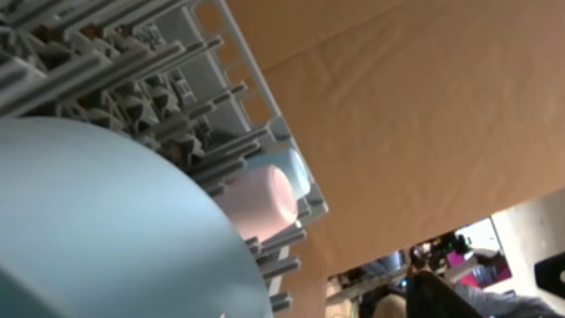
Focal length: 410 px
<question>Quick one: depth of pixel (474, 196)?</question>
<answer>Estimated at 27 in.</answer>
<question>Find the distance between pixel (205, 163) and the camera.</question>
<answer>It's 17 in away.</answer>
<question>Q: distance between pixel (312, 117) and the tan panel wall seen at (442, 72)?</question>
<answer>They're about 9 in apart.</answer>
